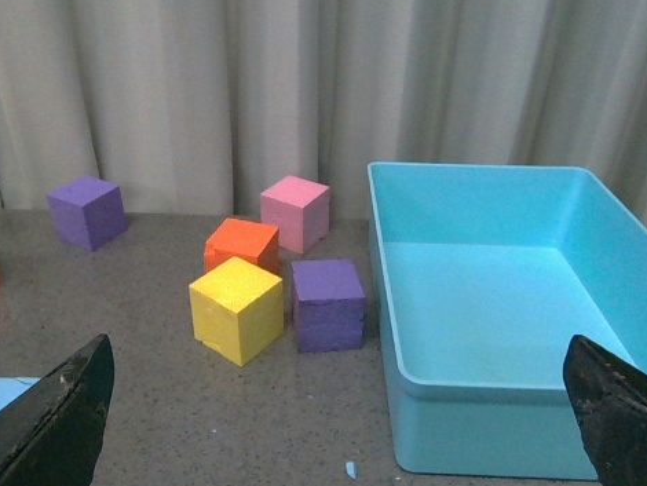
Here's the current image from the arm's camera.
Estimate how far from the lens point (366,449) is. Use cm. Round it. 41cm
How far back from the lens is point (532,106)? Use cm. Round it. 67cm
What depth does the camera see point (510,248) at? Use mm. 659mm
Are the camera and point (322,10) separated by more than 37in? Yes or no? No
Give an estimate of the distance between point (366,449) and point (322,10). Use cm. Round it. 46cm
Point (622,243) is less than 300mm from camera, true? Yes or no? No
